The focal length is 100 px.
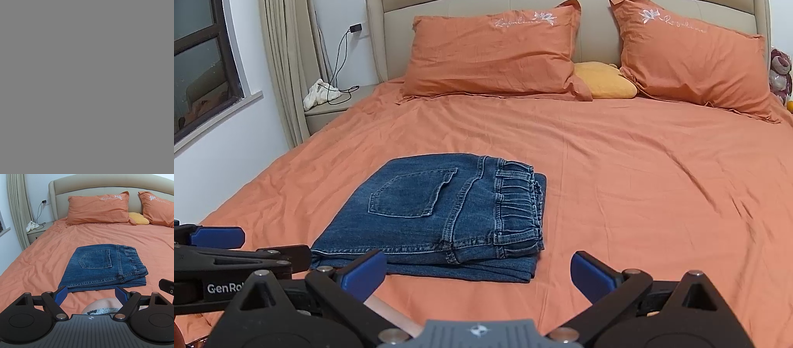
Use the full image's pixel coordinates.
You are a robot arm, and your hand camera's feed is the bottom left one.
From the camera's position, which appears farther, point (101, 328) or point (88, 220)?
point (88, 220)

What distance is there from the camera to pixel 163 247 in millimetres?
505

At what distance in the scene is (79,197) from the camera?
0.977 meters

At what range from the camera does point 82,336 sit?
4.2cm

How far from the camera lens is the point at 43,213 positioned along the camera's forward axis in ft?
4.470

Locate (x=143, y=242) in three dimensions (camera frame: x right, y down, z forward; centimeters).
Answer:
(37.8, -12.8, 57.6)

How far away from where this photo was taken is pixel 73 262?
45.3 centimetres

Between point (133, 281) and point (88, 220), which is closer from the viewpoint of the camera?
point (133, 281)

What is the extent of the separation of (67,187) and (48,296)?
1390 mm

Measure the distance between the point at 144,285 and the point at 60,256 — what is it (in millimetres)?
455

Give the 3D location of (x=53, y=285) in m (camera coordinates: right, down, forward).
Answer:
(-0.138, 0.101, 0.388)

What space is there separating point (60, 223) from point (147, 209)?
1015 millimetres

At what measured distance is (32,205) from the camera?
4.226 ft

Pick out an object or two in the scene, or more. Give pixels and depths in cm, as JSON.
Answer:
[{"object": "pants", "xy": [101, 267], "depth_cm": 38.6}, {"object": "bed", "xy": [34, 259], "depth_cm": 55.9}]

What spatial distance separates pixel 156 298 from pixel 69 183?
142.2 centimetres

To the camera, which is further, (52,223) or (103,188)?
(52,223)

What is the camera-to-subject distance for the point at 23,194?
3.452 ft

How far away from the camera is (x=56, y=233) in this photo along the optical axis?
87.7 centimetres
